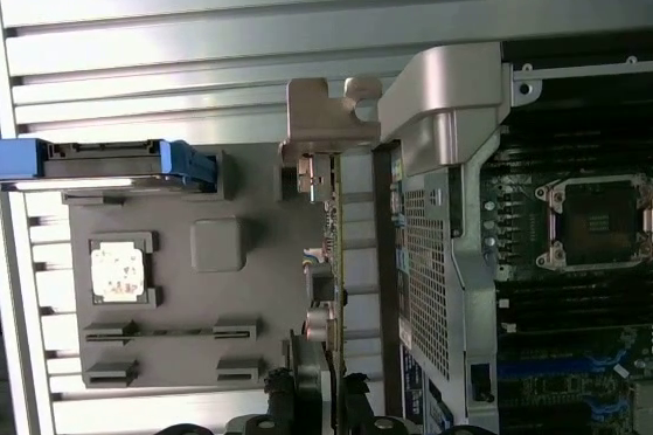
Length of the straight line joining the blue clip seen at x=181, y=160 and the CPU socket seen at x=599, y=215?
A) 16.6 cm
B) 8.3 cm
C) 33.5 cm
C
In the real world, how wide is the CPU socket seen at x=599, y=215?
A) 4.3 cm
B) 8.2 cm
B
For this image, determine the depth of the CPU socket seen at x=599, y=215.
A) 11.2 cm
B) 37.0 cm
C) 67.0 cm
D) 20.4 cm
B
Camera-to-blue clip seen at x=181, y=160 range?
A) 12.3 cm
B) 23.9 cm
B
